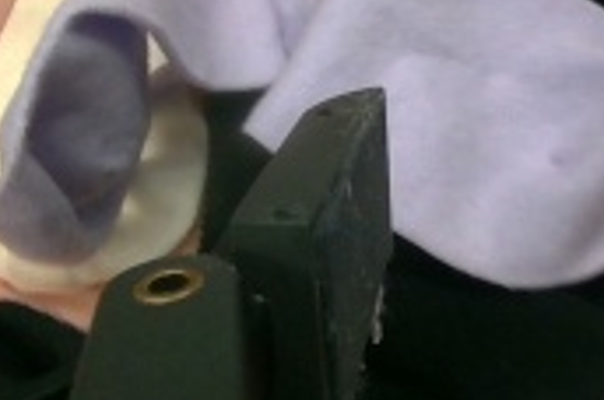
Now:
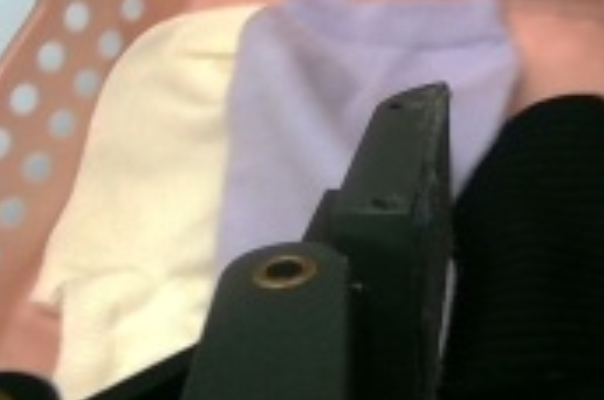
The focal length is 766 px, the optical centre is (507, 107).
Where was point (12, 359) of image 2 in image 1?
out of view
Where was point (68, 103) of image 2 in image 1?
out of view
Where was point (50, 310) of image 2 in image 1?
out of view
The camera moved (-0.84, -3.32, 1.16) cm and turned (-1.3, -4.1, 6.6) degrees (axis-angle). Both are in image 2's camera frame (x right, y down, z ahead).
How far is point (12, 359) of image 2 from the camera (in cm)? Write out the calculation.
In image 1: out of view, so can't triangulate
Depth by eye ~ 21.8 cm
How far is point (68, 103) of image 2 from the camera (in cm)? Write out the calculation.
In image 1: out of view, so can't triangulate
Depth by eye ~ 23.3 cm
